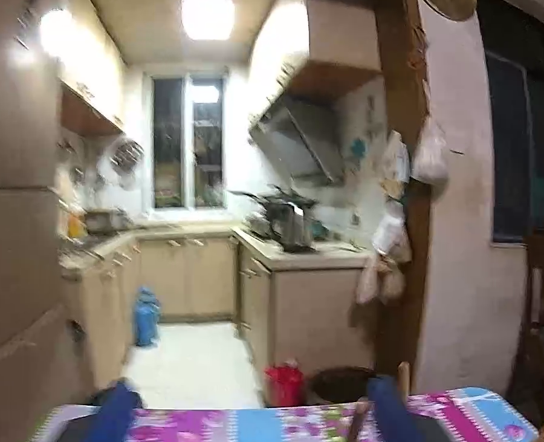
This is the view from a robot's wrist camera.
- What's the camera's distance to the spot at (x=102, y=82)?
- 2.27 m
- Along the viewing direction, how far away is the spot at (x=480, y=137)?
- 1.42 m
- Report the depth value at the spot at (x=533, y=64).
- 1.62 m
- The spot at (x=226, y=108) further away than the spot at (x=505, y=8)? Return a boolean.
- True
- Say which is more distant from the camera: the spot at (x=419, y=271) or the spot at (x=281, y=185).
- The spot at (x=281, y=185)
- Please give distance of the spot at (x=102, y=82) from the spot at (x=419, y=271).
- 2.27 m
